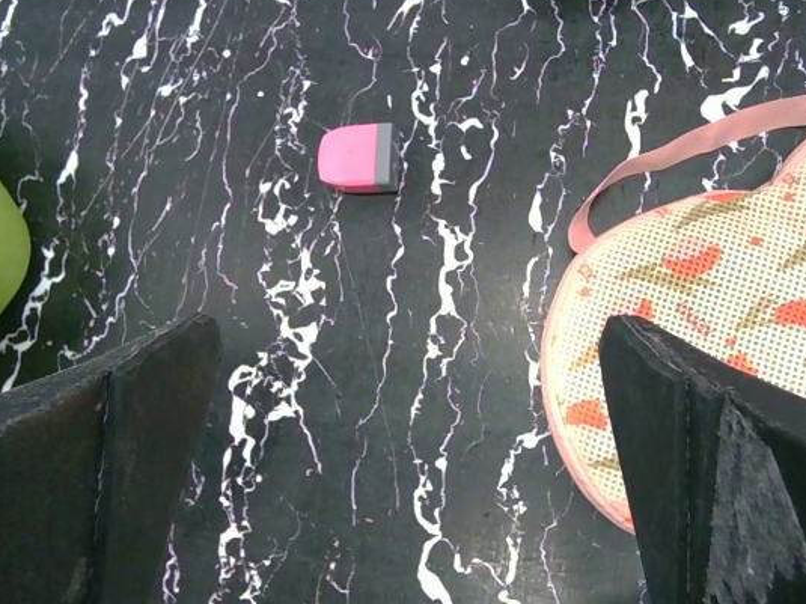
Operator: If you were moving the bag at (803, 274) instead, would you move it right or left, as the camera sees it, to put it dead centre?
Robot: Left
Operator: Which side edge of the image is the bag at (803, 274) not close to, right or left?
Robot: Left
